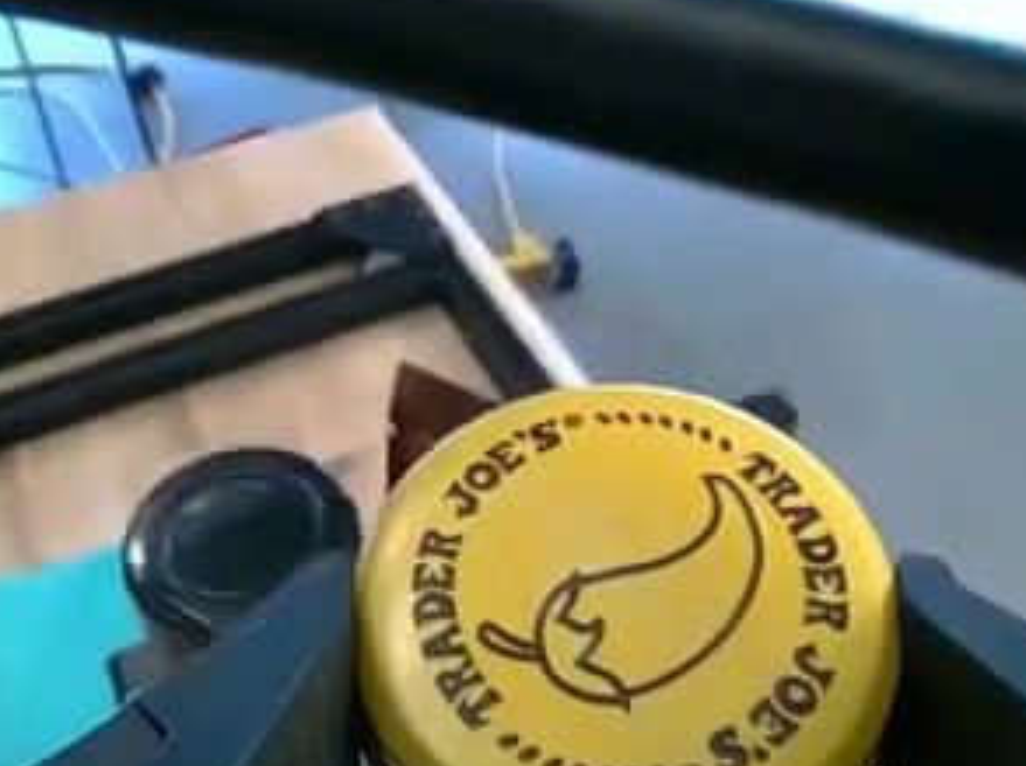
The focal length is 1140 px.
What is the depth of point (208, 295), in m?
0.599
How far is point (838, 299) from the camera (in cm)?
184.4
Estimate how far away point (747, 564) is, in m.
0.097
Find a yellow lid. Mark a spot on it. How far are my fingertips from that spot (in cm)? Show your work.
Where the fingertips would meet: at (618, 606), depth ≈ 10.9 cm
Yellow lid: at (628, 620), depth ≈ 9.4 cm
Forward = object depth - fingertip depth = 9.4 - 10.9 = -1.5 cm
Right of the fingertips ≈ -0.1 cm
Down from the fingertips ≈ -0.1 cm
Total distance = √(forward² + right² + down²) = √((-1.5)² + (-0.1)² + (-0.1)²) = 1.5 cm
